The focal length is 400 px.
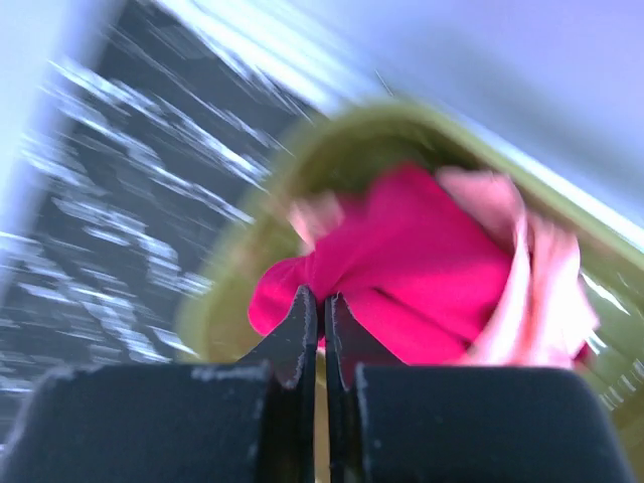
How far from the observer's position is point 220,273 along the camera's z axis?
0.310 m

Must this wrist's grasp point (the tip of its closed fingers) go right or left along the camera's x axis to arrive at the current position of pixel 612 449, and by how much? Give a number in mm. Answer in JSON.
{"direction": "right", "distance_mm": 24}

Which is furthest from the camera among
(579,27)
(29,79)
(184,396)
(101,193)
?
(101,193)

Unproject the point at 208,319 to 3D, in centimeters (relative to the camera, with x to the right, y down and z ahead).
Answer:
(-9.7, 6.1, 32.4)

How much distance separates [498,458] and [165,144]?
0.524 m

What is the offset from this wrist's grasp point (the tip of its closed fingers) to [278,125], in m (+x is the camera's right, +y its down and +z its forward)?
(-0.053, -0.157, 0.300)

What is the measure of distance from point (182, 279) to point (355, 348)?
0.463m

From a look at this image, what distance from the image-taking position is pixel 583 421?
0.102 feet

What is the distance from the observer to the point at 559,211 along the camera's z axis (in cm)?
24.9

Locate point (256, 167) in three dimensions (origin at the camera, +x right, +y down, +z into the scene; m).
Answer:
(-0.082, -0.092, 0.463)

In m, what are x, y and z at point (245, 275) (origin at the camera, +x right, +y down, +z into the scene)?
(-0.068, 0.025, 0.332)

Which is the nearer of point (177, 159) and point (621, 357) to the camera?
point (621, 357)

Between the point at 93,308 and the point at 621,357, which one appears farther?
the point at 93,308

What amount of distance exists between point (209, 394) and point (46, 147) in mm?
609

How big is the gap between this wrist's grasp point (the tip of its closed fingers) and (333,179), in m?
0.198

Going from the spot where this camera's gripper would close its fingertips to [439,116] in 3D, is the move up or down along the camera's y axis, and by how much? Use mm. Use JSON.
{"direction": "up", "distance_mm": 102}

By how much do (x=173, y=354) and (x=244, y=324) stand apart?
0.231m

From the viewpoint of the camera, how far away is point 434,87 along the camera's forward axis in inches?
15.88

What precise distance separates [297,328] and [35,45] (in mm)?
503

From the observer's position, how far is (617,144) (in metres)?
0.372

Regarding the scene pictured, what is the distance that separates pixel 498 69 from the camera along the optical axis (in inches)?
15.24

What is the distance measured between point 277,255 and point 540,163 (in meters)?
0.276

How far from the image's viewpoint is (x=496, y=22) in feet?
1.249

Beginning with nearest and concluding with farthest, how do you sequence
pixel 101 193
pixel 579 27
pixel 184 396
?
pixel 184 396 → pixel 579 27 → pixel 101 193

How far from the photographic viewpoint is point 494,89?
390 mm

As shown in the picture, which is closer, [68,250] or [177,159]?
[177,159]

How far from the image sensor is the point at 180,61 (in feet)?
1.529
